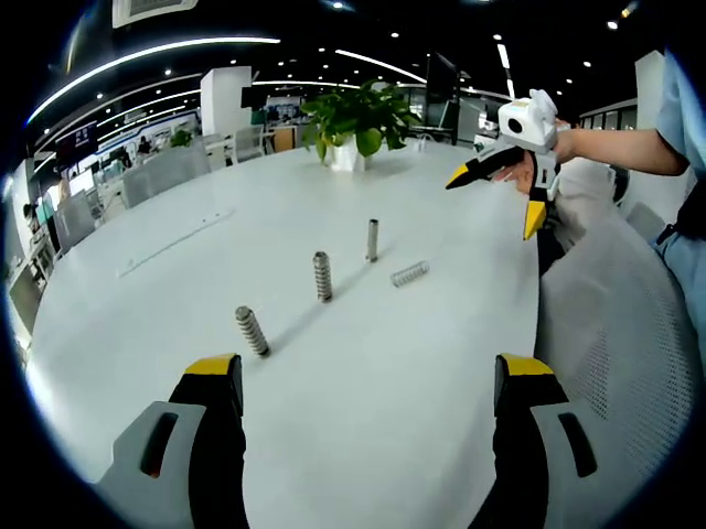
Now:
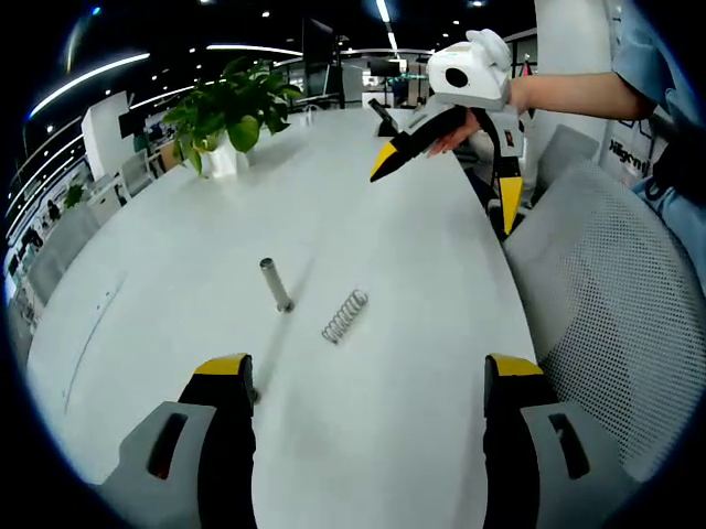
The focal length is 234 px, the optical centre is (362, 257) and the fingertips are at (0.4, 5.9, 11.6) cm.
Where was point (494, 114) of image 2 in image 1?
[539, 156]
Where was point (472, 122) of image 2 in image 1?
[529, 161]
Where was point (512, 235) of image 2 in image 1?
[552, 270]
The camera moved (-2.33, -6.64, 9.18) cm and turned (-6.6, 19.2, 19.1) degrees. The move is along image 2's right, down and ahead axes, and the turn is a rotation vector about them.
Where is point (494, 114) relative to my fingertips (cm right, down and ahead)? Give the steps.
In image 1: (539, 156)
Lens distortion: too large to triangulate
Depth ≈ 16.5 cm
Right of the camera ≈ 12.6 cm
Down from the camera ≈ -13.7 cm
From the fingertips = (right, down, depth) - fingertips = (12.6, -13.7, 16.5) - (0.4, 5.9, 11.6) = (12.2, -19.6, 4.9) cm
Is that point where the fingertips would close? no
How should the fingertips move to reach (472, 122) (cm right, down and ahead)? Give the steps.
In image 1: (529, 161)
Lens distortion: too large to triangulate
Depth ≈ 21.6 cm
Right of the camera ≈ 12.7 cm
Down from the camera ≈ -15.6 cm
From the fingertips = (right, down, depth) - fingertips = (12.7, -15.6, 21.6) - (0.4, 5.9, 11.6) = (12.3, -21.5, 10.0) cm
Is that point where the fingertips would close? no
